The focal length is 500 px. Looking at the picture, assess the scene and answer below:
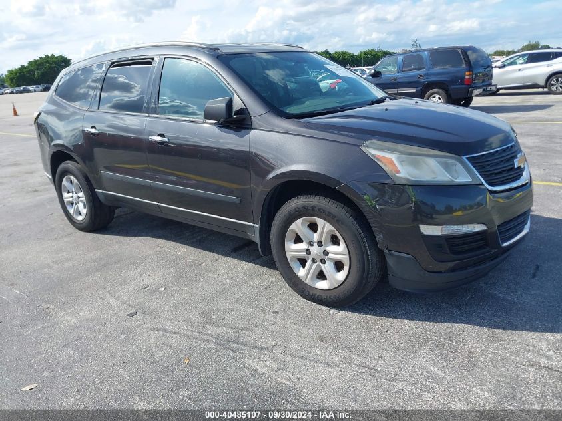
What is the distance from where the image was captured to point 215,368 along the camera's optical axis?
283 cm

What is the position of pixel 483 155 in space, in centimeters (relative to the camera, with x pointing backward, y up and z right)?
(-312, 34, 127)

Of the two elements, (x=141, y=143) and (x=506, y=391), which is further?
(x=141, y=143)

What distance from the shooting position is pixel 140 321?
3.42 m

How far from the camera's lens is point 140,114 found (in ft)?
14.4

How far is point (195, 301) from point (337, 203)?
1.31 m

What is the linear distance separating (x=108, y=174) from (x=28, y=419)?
2.74 m

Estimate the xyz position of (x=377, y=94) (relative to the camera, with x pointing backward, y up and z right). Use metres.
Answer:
(-4.55, 1.07, 0.89)

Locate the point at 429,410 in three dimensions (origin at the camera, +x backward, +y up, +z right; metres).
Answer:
(-2.38, -0.96, 0.72)

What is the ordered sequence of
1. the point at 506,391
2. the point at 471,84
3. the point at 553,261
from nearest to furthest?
the point at 506,391 → the point at 553,261 → the point at 471,84

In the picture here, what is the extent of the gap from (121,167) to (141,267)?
980mm

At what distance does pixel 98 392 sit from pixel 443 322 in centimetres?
209

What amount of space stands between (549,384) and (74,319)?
9.80 feet

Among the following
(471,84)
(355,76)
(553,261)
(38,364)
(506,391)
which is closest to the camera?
(506,391)

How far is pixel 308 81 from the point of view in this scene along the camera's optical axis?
4164 millimetres

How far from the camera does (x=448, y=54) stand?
13466mm

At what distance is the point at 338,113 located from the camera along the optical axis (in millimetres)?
3705

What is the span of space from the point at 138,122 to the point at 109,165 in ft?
2.12

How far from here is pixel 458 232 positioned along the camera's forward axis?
2.96 m

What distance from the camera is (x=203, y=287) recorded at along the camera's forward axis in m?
3.88

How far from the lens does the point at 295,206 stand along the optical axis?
3377mm

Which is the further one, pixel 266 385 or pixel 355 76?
pixel 355 76

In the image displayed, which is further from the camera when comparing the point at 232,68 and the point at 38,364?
the point at 232,68
